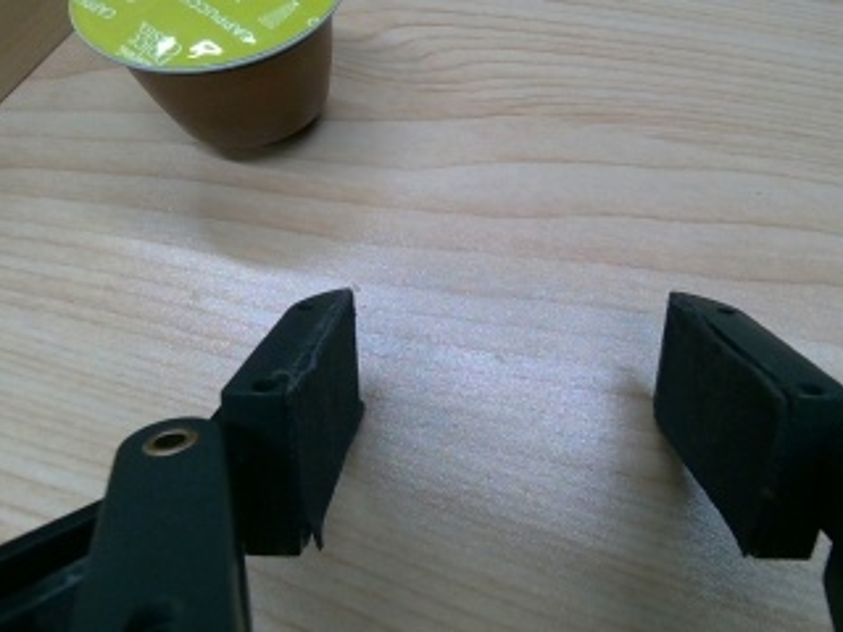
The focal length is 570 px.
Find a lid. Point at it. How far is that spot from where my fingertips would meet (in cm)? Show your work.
Where the fingertips would meet: at (508, 349), depth ≈ 11.2 cm
Lid: at (167, 35), depth ≈ 10.4 cm
Ahead = object depth − fingertip depth = 10.4 − 11.2 = -0.8 cm
Right of the fingertips ≈ -6.3 cm
Down from the fingertips ≈ -5.8 cm
Straight-line distance = √(ahead² + right² + down²) = √((-0.8)² + (-6.3)² + (-5.8)²) = 8.6 cm
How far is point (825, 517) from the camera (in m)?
0.067
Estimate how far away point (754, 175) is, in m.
0.136
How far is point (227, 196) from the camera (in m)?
0.132
